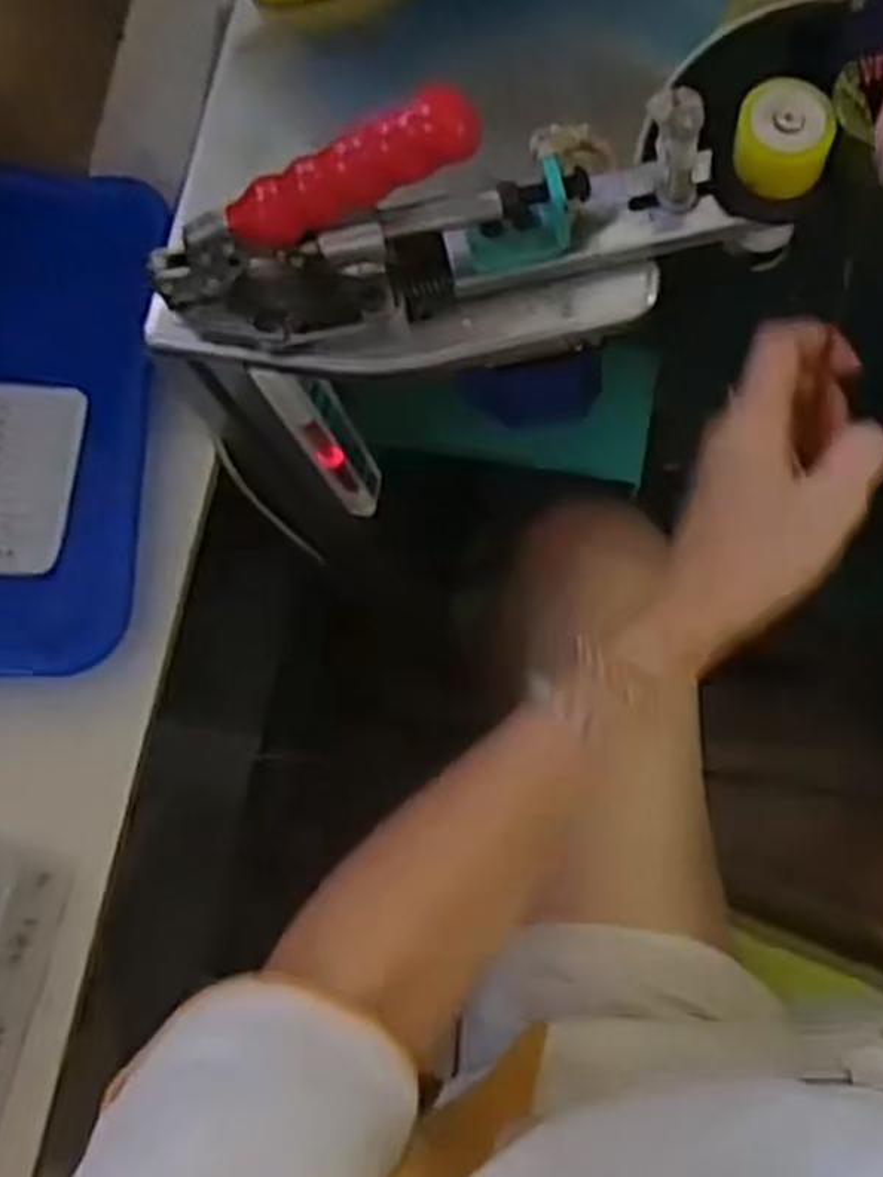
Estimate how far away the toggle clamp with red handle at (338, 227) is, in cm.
37.5
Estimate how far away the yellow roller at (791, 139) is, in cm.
39.7
